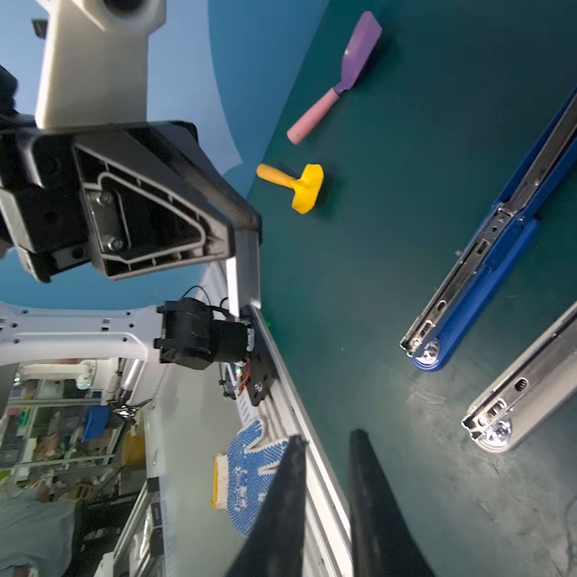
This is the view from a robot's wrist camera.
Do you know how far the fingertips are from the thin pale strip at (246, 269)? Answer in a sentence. The thin pale strip at (246, 269) is located 2.8 in from the end effector's fingertips.
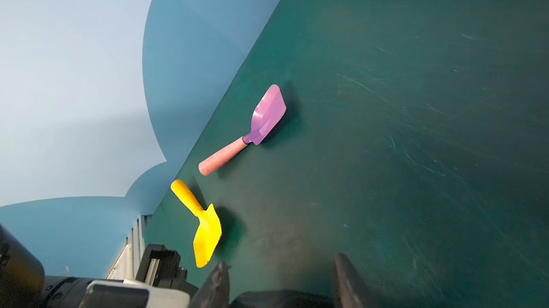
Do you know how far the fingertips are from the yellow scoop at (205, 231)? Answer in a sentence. The yellow scoop at (205, 231) is located 12.3 in from the end effector's fingertips.
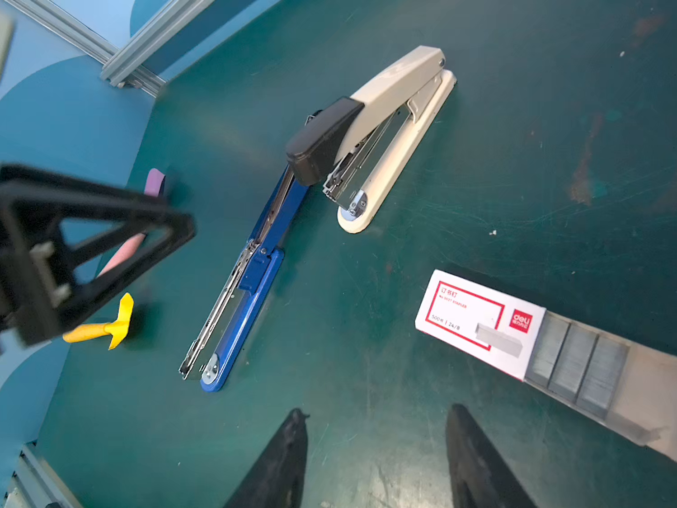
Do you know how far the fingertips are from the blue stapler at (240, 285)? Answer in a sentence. The blue stapler at (240, 285) is located 9.3 in from the end effector's fingertips.
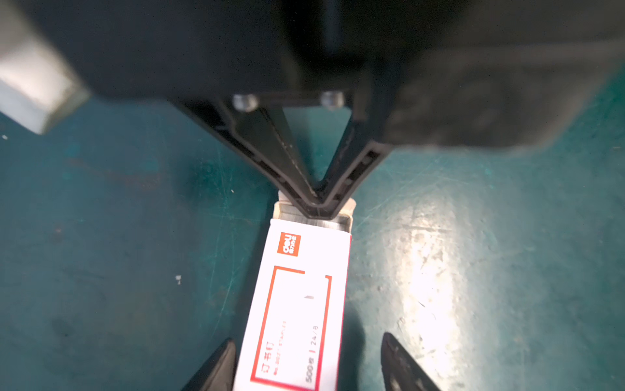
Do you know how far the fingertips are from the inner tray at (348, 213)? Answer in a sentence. The inner tray at (348, 213) is located 2.2 in from the end effector's fingertips.
